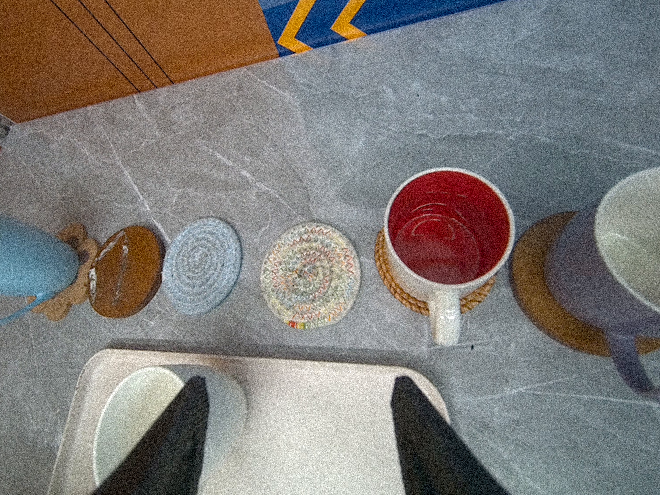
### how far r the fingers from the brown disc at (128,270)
Roughly 353 mm.

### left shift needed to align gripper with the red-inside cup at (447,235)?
no

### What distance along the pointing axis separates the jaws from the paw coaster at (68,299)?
The paw coaster at (68,299) is 246 mm ahead.

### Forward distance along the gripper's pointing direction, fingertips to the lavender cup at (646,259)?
About 122 mm.

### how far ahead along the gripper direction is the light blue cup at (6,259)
Still 208 mm.

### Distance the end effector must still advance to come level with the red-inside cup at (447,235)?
Looks like 182 mm.

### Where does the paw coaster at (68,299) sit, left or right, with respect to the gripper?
For the paw coaster at (68,299), it's left.

